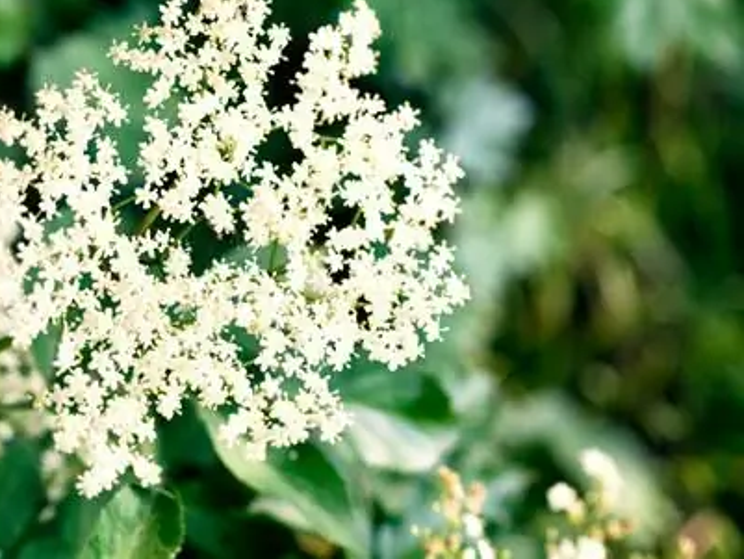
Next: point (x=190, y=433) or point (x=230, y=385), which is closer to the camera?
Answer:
Point (x=230, y=385).
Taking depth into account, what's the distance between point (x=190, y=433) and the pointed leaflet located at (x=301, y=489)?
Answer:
0.072 m.
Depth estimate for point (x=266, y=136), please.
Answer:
0.582 m.
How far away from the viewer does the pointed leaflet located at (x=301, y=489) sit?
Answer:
0.630 m.
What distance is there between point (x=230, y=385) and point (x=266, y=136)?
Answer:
0.059 m.
